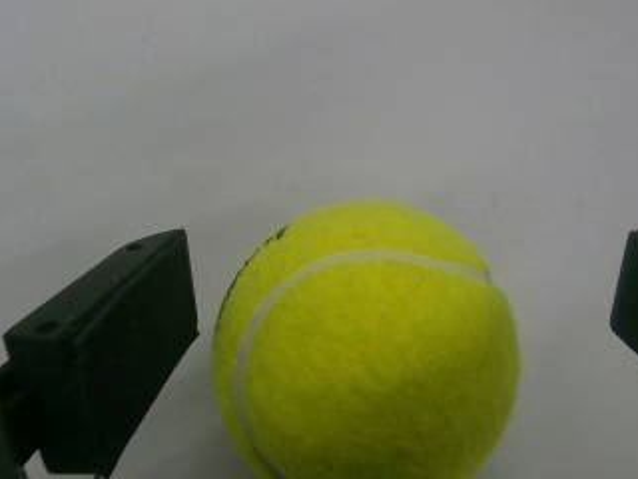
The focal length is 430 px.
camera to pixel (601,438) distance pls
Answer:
13.0 cm.
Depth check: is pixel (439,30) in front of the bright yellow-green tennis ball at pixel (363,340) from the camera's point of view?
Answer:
No.
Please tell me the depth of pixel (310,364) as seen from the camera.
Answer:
7.2 cm.
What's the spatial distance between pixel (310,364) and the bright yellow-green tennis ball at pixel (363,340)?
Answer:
1.0 cm.
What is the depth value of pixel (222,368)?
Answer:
8.5 cm.
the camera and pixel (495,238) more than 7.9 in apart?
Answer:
No.
